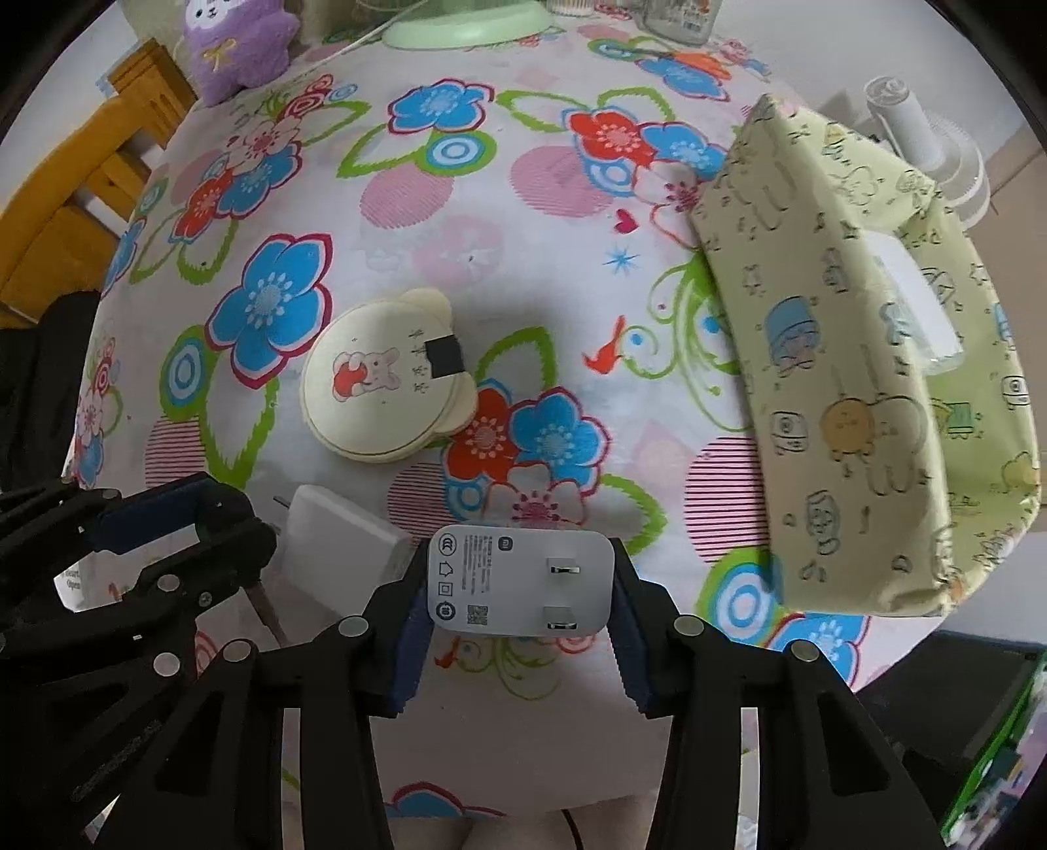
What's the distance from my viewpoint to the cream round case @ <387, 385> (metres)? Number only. 0.16
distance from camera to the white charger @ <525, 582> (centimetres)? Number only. 9
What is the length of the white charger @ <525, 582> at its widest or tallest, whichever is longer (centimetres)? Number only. 5
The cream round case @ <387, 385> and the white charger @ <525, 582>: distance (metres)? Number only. 0.10
